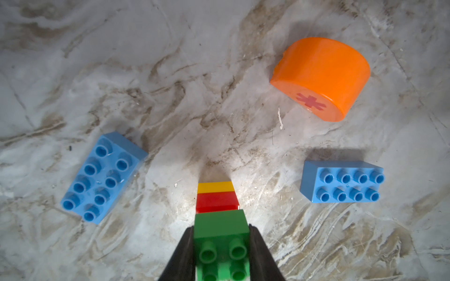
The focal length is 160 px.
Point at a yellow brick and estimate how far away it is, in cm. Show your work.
Pixel: (210, 187)
Opposite edges: (197, 188), (233, 186)
Span in pixels = sqrt((233 - 197)^2 + (188 - 186)^2) = 36 px
Actual span ≈ 3.1 cm
Depth = focal length * actual span / span in pixels = 160 * 3.1 / 36 = 13.8 cm
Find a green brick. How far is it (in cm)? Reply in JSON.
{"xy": [221, 228], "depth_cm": 8.9}
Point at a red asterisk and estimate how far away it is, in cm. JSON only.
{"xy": [310, 101], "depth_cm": 12.5}
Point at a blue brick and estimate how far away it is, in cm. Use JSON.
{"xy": [111, 165], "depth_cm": 11.9}
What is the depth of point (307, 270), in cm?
18.3
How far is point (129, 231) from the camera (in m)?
0.152
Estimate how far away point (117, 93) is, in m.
0.126
